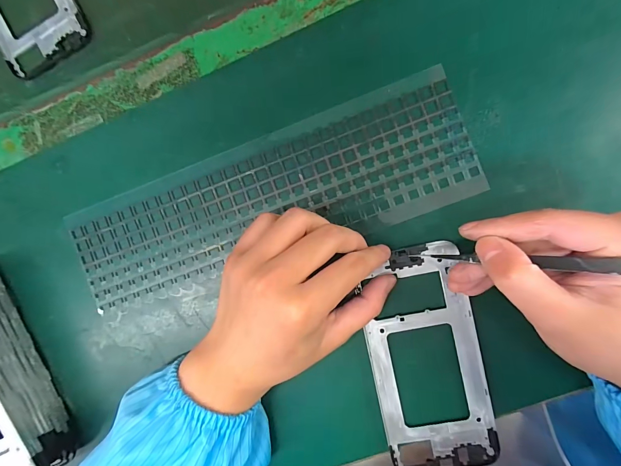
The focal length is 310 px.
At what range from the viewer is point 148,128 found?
237 mm

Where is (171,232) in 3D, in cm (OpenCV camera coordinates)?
(-10.7, -0.1, 24.0)

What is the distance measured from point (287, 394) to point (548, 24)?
0.338 m

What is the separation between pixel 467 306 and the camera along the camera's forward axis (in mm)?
218

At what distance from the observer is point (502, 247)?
168 mm

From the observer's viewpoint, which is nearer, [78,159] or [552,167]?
[552,167]

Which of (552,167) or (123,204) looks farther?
(123,204)

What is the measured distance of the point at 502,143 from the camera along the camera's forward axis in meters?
0.217

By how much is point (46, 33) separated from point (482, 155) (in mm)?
356

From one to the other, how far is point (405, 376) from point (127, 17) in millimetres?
356

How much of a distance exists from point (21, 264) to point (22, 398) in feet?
0.333

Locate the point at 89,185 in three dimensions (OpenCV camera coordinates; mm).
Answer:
(-171, -37, 243)

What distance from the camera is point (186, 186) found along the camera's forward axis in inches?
9.37

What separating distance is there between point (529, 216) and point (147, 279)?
0.849 ft

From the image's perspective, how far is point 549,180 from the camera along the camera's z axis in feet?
0.701

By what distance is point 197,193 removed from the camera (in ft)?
0.780

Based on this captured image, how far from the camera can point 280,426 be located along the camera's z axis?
10.13 inches

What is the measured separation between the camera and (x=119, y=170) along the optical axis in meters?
0.241

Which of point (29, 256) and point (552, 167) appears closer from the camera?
point (552, 167)

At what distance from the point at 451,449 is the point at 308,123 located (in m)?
0.256

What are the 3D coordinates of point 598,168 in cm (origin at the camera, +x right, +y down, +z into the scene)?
(19.5, -4.4, 21.1)
